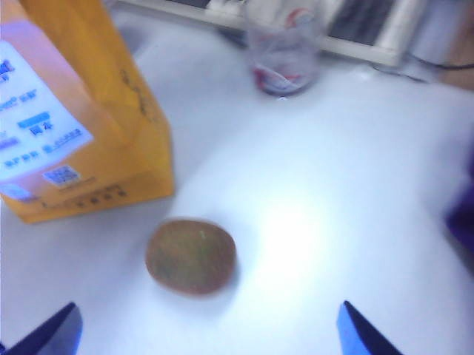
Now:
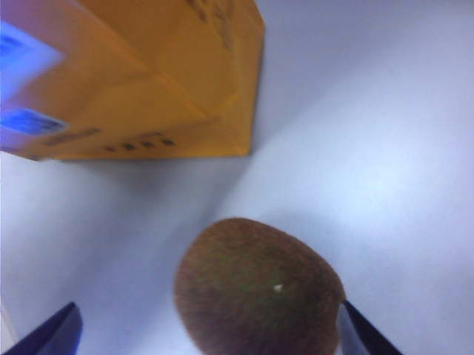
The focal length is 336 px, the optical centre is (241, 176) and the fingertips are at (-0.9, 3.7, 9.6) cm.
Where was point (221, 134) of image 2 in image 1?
[157, 181]
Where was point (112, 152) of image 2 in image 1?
[82, 206]
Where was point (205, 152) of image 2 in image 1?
[145, 197]
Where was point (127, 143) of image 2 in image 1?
[94, 198]
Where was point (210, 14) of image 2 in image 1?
[152, 120]
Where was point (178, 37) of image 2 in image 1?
[141, 129]
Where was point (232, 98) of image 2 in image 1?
[163, 159]
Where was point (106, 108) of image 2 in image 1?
[104, 164]
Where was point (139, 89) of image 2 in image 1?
[123, 153]
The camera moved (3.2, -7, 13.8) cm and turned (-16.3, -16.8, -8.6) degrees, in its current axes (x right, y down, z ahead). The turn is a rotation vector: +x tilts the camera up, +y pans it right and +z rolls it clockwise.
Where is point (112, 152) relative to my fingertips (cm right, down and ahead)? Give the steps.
Same point in image 1: (82, 206)
Lens distortion: small
Without the rotation = (82, 206) rotated by (16.3, 16.8, 8.6) degrees = (193, 95)
Disparity in x = 193 - 112 = 81 px
Pixels from centre = 193 - 241 = -48 px
Depth = (focal length * move right - pixels from centre * move ahead) / disparity = (336 * 3.2 - (-48) * 13.8) / 81 = (1075.2 - (-662.4)) / 81 = 1737.6 / 81 = 21.5 cm
Right of the camera = (x - centre x) * depth / focal length = (112 - 241) * 21.5 / 336 = -8.3 cm
Down from the camera = (y - centre y) * depth / focal length = (152 - 176) * 21.5 / 336 = -1.5 cm
Offset = (right, down, depth) - fingertips = (-8.3, -1.5, 21.5) - (-0.9, 3.7, 9.6) = (-7.4, -5.2, 11.9) cm
Between the fingers? no
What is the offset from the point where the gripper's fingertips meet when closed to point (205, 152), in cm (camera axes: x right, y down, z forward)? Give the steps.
Same point in image 1: (145, 197)
Lens distortion: small
Without the rotation = (145, 197) rotated by (16.3, 16.8, 8.6) degrees = (250, 94)
Disparity in y = 94 - 152 = -58 px
Pixels from centre = 94 - 176 = -82 px
Depth = (focal length * move down - pixels from centre * move ahead) / disparity = (336 * (-7) - (-82) * 13.8) / (-58) = (-2352 - (-1131.6)) / (-58) = -1220.4 / (-58) = 21.0 cm
Right of the camera = (x - centre x) * depth / focal length = (205 - 241) * 21.0 / 336 = -2.2 cm
Down from the camera = (y - centre y) * depth / focal length = (152 - 176) * 21.0 / 336 = -1.5 cm
Offset = (right, down, depth) - fingertips = (-2.2, -1.5, 21.0) - (-0.9, 3.7, 9.6) = (-1.3, -5.2, 11.4) cm
Between the fingers? no
